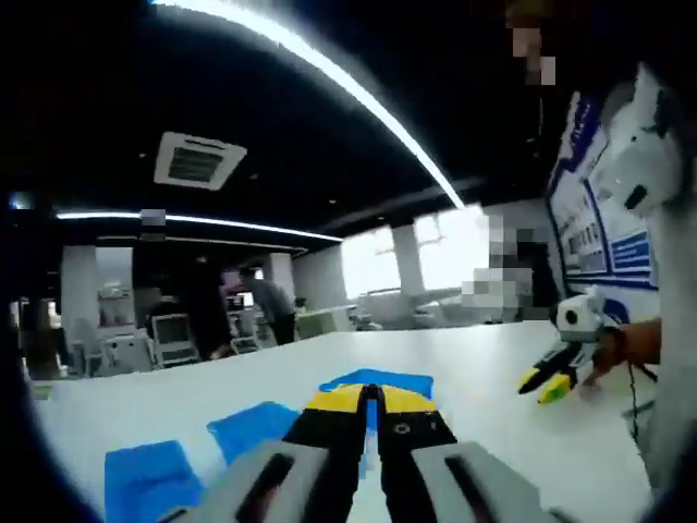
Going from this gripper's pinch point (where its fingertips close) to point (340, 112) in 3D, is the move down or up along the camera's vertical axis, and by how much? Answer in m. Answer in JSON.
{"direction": "up", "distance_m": 1.699}

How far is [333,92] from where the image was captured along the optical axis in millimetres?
1482

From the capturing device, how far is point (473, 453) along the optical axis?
0.05 m

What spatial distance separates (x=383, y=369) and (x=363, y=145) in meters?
2.62

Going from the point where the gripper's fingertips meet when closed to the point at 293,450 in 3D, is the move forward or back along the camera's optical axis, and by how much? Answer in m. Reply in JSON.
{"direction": "back", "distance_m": 0.072}

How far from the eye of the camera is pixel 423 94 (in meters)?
1.62

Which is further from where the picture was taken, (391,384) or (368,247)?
(368,247)

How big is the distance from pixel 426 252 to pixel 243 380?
177.56 inches

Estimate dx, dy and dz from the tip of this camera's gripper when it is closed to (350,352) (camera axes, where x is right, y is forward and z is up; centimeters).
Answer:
(-5.0, 70.1, -20.9)

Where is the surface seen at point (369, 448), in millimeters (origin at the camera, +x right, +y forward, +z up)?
(7, 248, -220)

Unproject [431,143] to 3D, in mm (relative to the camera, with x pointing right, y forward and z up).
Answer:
(875, 2493, 1809)

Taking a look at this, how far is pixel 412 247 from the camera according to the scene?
4807mm

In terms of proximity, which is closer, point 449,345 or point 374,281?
point 449,345

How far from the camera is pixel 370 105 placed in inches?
62.62

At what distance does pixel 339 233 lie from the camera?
5429 mm

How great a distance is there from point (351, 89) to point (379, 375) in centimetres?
199.9

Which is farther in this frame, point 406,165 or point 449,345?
point 406,165

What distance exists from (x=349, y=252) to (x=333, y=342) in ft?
14.82

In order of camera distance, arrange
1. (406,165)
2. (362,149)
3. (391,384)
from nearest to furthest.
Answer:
(391,384) → (362,149) → (406,165)

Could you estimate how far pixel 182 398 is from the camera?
37.4cm

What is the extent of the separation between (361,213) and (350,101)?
2.77 meters

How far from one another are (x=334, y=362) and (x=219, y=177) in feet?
8.19

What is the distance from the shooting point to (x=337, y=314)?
432.5 cm

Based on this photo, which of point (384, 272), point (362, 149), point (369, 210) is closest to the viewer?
point (362, 149)

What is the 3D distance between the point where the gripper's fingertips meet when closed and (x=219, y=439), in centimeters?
23.5

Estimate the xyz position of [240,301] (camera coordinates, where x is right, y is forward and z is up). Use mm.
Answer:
(-1792, 2961, -269)

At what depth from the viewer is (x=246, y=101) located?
1289mm
